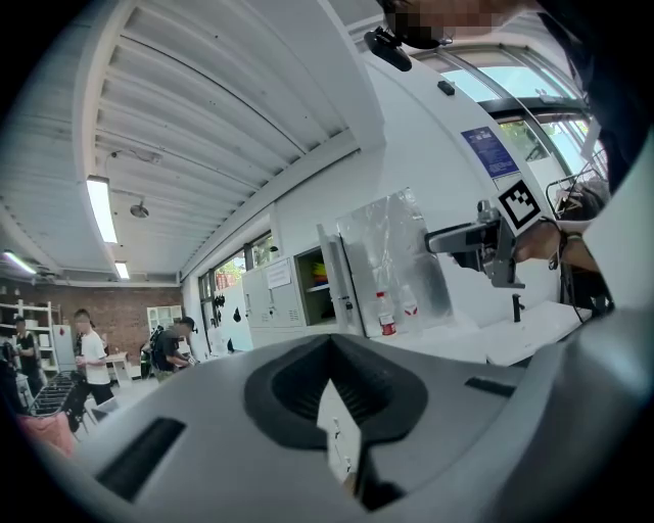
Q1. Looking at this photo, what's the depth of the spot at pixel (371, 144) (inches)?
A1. 43.6 in.

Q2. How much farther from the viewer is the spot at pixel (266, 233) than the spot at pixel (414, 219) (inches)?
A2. 59.4 in.

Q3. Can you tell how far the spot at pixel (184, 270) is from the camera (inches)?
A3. 130.4 in.

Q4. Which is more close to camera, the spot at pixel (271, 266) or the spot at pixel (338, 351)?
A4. The spot at pixel (338, 351).

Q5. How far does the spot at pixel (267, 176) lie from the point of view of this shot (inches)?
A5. 59.8 in.

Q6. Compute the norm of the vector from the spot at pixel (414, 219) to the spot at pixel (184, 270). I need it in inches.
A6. 200.3 in.

